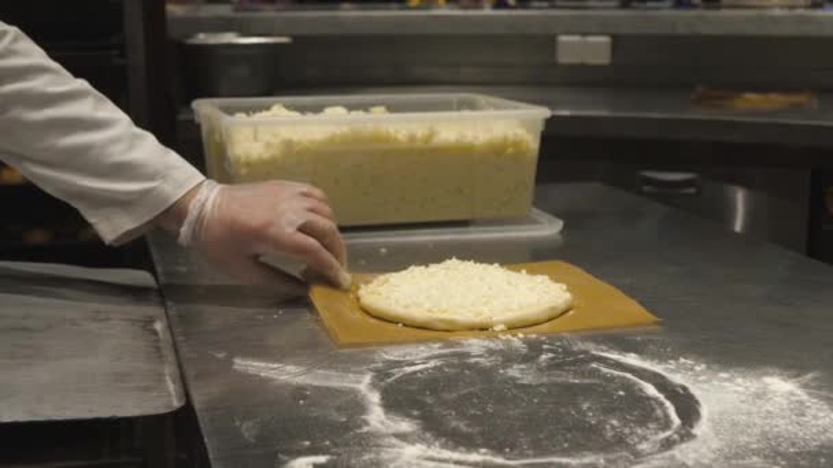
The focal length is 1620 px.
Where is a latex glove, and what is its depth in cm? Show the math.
Position in the image: (266, 230)
Endpoints: (187, 215), (344, 247)
Span in pixels = √((344 − 187)² + (247 − 215)²) = 160 px
True span ≈ 16.8 cm
Depth = focal length × true span / span in pixels = 1620 × 16.8 / 160 = 170.1 cm
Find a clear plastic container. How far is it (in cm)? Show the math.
Position in the image: (382, 152)
Endpoints: (204, 138), (536, 166)
Span in pixels = √((536 − 204)² + (166 − 138)²) = 333 px
True span ≈ 40.6 cm
Depth = focal length × true span / span in pixels = 1620 × 40.6 / 333 = 197.5 cm
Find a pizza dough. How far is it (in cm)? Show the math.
Position in the image: (465, 297)
Endpoints: (358, 294), (572, 297)
Span in pixels = √((572 − 358)² + (297 − 294)²) = 214 px
True span ≈ 21.4 cm
Depth = focal length × true span / span in pixels = 1620 × 21.4 / 214 = 162.0 cm
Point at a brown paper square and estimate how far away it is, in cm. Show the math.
Position in the image: (578, 316)
Endpoints: (324, 319), (658, 319)
Span in pixels = 658 − 324 = 334 px
True span ≈ 33.3 cm
Depth = focal length × true span / span in pixels = 1620 × 33.3 / 334 = 161.5 cm
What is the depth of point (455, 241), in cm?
198.3
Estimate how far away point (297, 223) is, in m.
1.663
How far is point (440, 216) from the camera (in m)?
2.010
